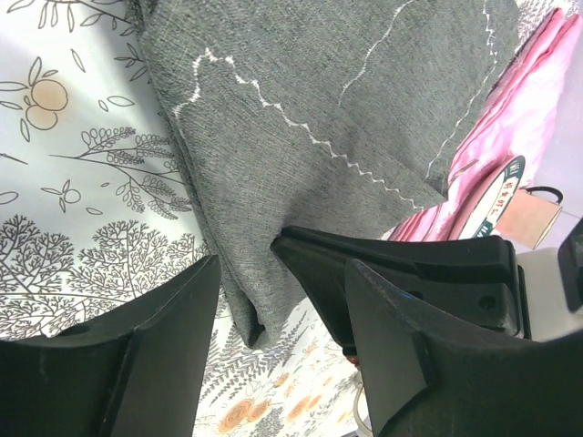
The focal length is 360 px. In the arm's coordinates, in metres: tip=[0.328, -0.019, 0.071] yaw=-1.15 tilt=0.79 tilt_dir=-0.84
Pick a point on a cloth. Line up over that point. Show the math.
Cloth: at (515, 127)
Going straight down, the gripper lands at: (221, 220)
Gap right in the image ≈ 0.441 m
Gap up in the image ≈ -0.077 m (measured parallel to the ground, though from here the point appears above the landing spot)
Image right, in the arm's axes = (cos(yaw), sin(yaw)) = (cos(-1.15), sin(-1.15)) = (0.408, -0.913)
Image up, in the arm's axes = (-sin(yaw), cos(yaw)) = (0.913, 0.408)
Move = gap right · image right + gap up · image up = 0.441 · (0.408, -0.913) + (-0.077) · (0.913, 0.408) = (0.110, -0.434) m
Target = tip + move = (0.328, -0.019) + (0.110, -0.434) = (0.438, -0.453) m
Distance to move = √(0.110² + (-0.434)²) = 0.448 m
Lined up before the move (within 0.02 m)? 0.448 ≥ 0.02, so no
